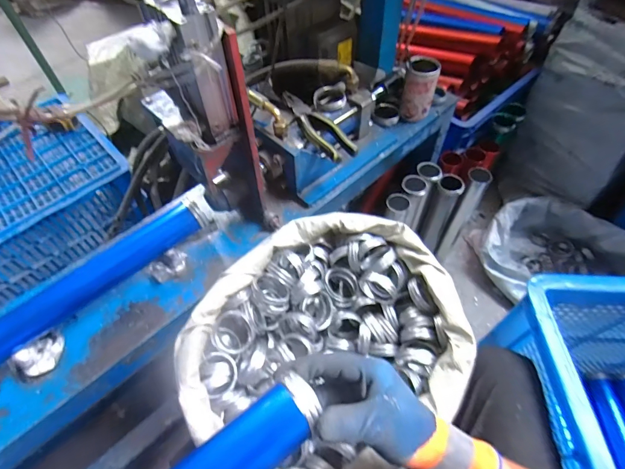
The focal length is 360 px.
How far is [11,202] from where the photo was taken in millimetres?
790

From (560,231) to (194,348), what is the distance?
41.81 inches

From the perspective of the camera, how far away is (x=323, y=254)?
23.28 inches

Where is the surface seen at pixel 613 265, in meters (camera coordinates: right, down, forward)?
(0.791, 0.080, 0.983)

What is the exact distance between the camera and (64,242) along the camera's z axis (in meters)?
0.857

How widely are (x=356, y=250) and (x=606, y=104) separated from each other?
2.520ft

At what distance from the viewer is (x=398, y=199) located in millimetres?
822

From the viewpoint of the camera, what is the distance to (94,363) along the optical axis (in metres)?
0.479

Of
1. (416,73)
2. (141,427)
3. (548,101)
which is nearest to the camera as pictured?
(416,73)

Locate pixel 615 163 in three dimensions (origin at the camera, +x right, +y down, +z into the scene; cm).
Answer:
(74.9, -17.7, 91.8)

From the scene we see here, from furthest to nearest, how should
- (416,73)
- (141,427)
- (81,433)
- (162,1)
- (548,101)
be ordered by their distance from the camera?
(548,101), (81,433), (141,427), (416,73), (162,1)

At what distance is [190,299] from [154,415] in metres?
0.416

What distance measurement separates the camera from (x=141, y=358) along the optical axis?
0.522 m

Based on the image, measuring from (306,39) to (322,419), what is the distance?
71.0 centimetres

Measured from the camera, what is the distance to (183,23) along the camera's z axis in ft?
1.057

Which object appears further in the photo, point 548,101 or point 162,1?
point 548,101

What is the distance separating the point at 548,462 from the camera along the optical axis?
0.461 metres

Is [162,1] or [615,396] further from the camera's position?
[615,396]

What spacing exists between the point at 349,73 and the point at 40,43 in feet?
6.616

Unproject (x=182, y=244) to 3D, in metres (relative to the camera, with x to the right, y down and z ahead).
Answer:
(-0.214, 0.016, 0.576)

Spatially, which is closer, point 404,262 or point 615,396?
point 404,262

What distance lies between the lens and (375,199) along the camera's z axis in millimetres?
1055

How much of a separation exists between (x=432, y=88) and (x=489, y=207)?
0.651 metres
